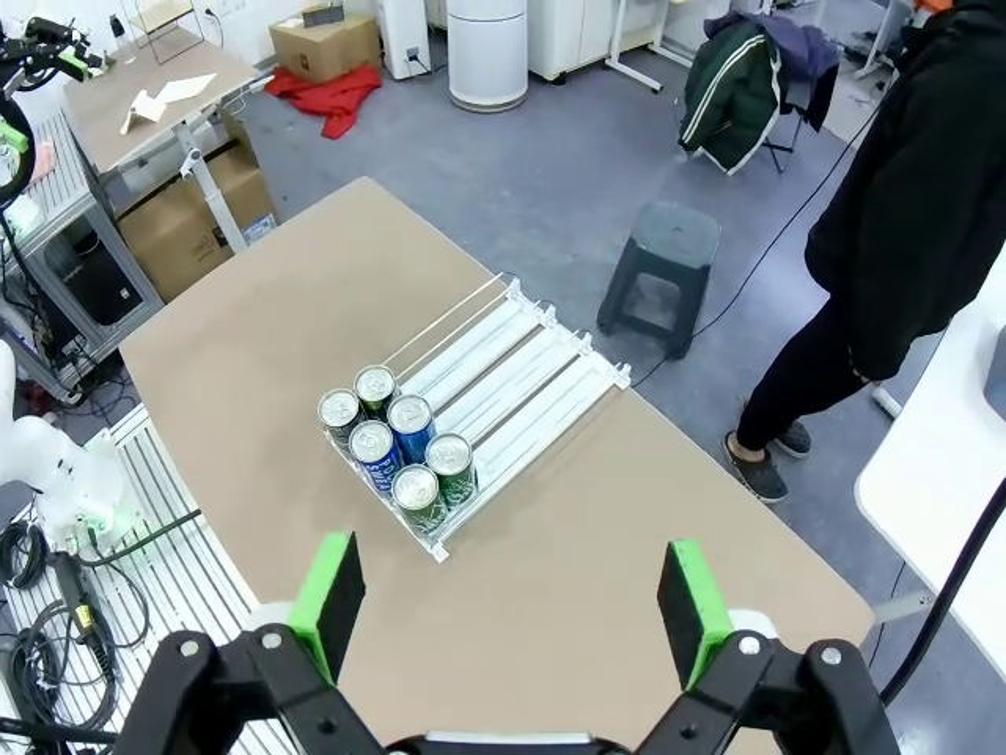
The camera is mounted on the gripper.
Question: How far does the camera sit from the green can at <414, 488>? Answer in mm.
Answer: Estimated at 604 mm.

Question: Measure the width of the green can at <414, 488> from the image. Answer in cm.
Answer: It's about 4.8 cm across.

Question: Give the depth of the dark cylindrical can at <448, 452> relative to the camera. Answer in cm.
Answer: 62.3 cm from the camera.

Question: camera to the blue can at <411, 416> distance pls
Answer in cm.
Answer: Approximately 64.6 cm.

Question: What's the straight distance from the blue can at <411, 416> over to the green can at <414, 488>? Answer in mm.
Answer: Close to 88 mm.

